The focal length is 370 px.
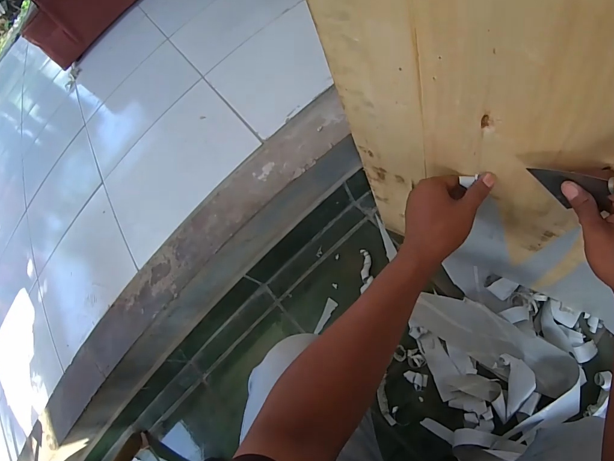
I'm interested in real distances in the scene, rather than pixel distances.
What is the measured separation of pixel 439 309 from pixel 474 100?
22.03 inches

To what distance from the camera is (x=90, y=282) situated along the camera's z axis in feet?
2.786

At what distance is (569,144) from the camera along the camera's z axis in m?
0.277

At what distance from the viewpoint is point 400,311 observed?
1.261 feet

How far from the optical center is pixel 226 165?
801 mm

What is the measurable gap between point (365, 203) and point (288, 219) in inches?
9.03

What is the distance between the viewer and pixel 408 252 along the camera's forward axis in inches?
15.34

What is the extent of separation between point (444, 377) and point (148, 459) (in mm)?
887

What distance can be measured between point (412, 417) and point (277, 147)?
653 mm

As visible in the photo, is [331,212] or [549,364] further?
[331,212]

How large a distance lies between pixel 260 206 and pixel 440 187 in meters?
0.415

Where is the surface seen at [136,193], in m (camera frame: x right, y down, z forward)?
(-0.437, -0.099, 0.870)

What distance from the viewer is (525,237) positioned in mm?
499

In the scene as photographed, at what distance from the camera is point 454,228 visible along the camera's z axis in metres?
0.386

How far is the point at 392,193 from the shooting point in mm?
631

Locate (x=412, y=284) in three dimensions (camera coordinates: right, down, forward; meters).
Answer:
(0.113, 0.058, 0.385)

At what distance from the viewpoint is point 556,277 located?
1.843 ft

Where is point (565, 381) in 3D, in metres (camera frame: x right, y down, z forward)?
(0.540, 0.321, 0.601)

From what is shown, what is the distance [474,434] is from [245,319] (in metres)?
0.616
